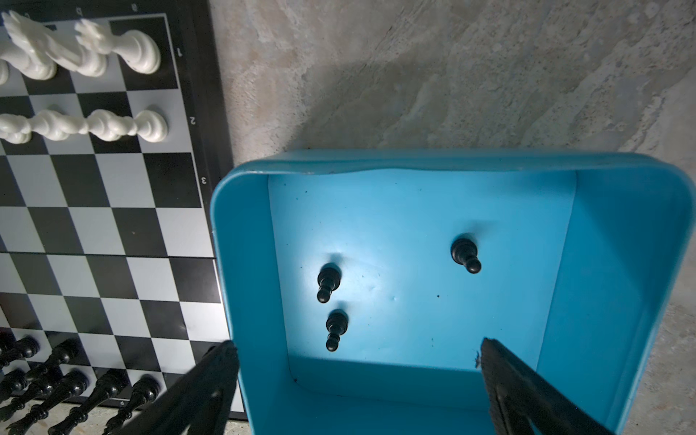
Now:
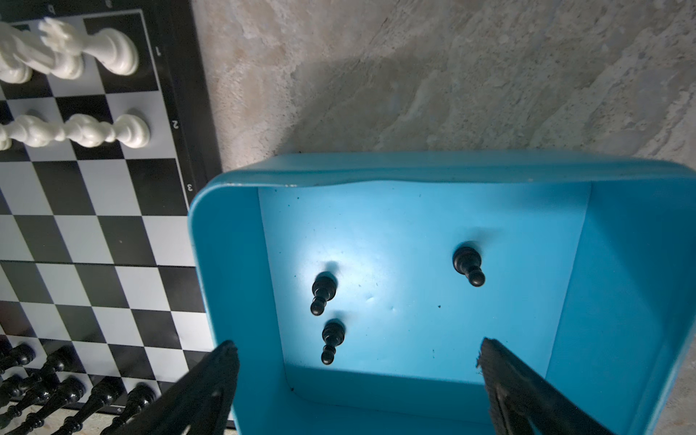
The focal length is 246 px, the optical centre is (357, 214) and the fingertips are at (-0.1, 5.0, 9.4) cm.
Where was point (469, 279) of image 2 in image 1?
[466, 267]
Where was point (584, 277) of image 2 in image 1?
[573, 263]
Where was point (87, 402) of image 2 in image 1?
[91, 394]
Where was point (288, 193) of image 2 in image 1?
[298, 186]
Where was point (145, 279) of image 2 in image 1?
[156, 269]
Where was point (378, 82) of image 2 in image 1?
[382, 85]
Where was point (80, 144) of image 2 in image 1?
[99, 138]
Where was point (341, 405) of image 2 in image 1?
[343, 395]
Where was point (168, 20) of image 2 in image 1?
[189, 24]
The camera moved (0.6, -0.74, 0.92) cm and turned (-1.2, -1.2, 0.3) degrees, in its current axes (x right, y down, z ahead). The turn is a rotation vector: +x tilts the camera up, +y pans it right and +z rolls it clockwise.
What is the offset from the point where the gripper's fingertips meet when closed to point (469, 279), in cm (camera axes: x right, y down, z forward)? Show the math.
Match in image 1: (466, 267)
Lens distortion: small
Without the rotation = (466, 267) rotated by (1.2, 1.2, -0.3) degrees = (472, 262)
Parallax in y = 262 - 279 = -17 px
Pixels from centre = 262 - 214 = 48 px
Depth = (focal length · move down - pixels from centre · move ahead) / parallax = (246 · (-0.74) - 48 · 0.92) / (-17) = (-182.04 - 44.16) / (-17) = -226.2 / (-17) = 13.3 cm
Right of the camera ≈ 6.0 cm
Down from the camera ≈ 3.3 cm
From the fingertips = (right, down, depth) - fingertips = (6.0, 3.3, 13.3) - (-0.1, 5.0, 9.4) = (6.1, -1.7, 3.9) cm
Would closing now pinch that exact spot? no
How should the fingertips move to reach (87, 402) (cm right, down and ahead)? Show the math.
Match in image 1: (91, 394)
Lens distortion: small
Without the rotation = (91, 394) rotated by (1.2, 1.2, -0.3) degrees = (107, 384)
Parallax in x = 107 - 87 = 20 px
Pixels from centre = 107 - 357 = -250 px
Depth = (focal length · move right - pixels from centre · move ahead) / parallax = (246 · 0.6 - (-250) · 0.92) / 20 = (147.6 - (-230)) / 20 = 377.6 / 20 = 18.9 cm
Right of the camera ≈ -20.9 cm
Down from the camera ≈ 13.6 cm
From the fingertips = (right, down, depth) - fingertips = (-20.9, 13.6, 18.9) - (-0.1, 5.0, 9.4) = (-20.8, 8.6, 9.5) cm
Would closing now pinch that exact spot? no
